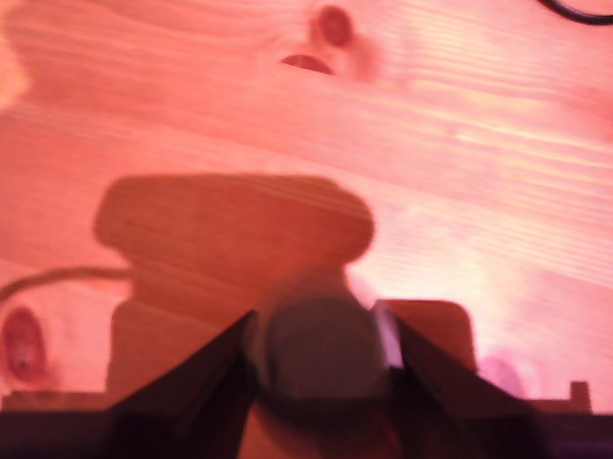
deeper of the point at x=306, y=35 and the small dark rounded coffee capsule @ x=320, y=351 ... the point at x=306, y=35
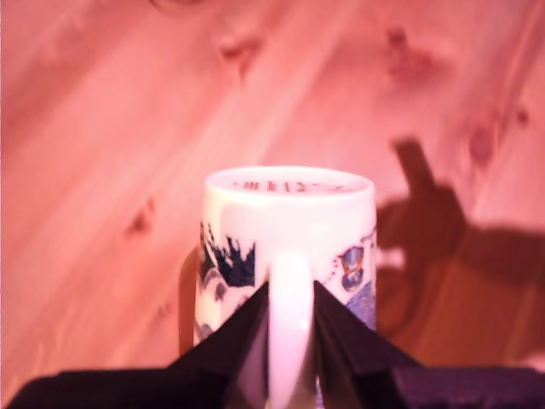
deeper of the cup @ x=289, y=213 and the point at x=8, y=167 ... the point at x=8, y=167
